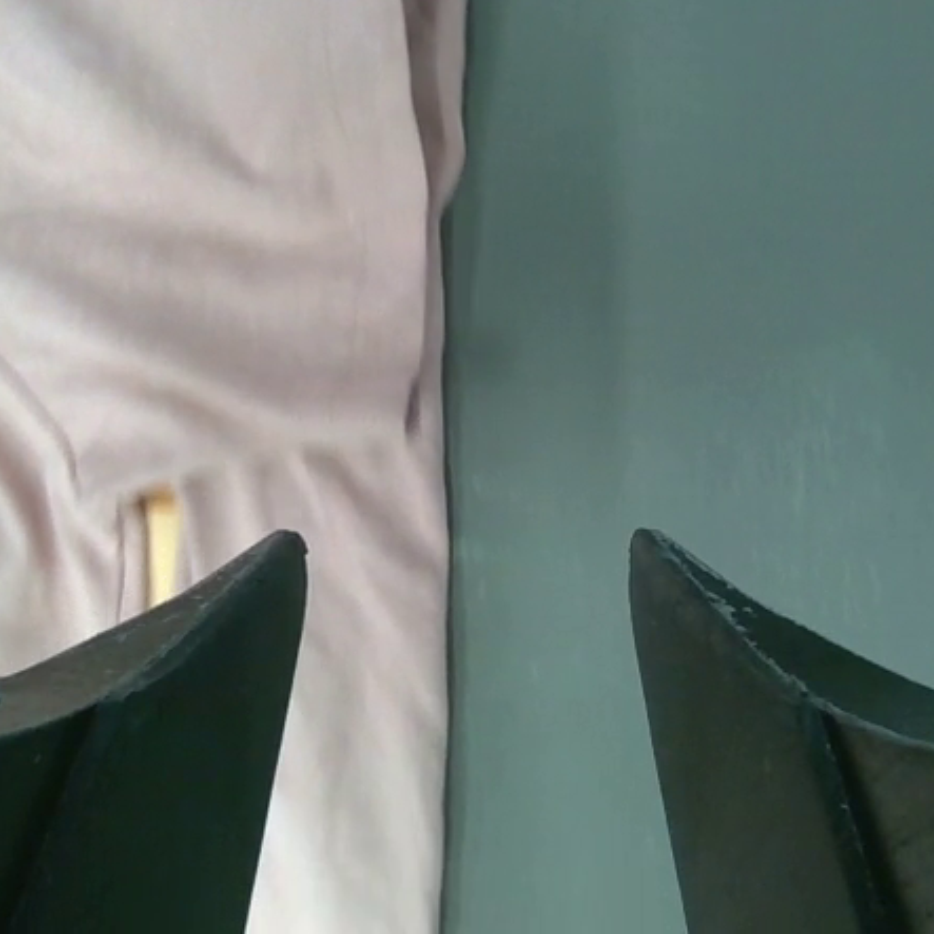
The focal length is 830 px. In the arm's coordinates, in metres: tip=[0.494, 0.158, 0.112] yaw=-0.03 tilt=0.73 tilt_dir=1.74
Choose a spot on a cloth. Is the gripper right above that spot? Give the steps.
Cloth: pixel (138, 165)
Going straight down, the gripper lands at: (522, 459)
Gap right in the image ≈ -0.103 m
Gap up in the image ≈ 0.079 m
Image right, in the arm's axes = (cos(yaw), sin(yaw)) = (cos(-0.03), sin(-0.03)) = (1.000, -0.030)
Image up, in the arm's axes = (-sin(yaw), cos(yaw)) = (0.030, 1.000)
Move = gap right × image right + gap up × image up = -0.103 × (1.000, -0.030) + 0.079 × (0.030, 1.000) = (-0.101, 0.082) m
Target = tip + move = (0.494, 0.158) + (-0.101, 0.082) = (0.393, 0.240) m
Length of the move = √((-0.101)² + 0.082²) = 0.130 m
Lined up (within 0.02 m)? 0.130 ≥ 0.02, so no
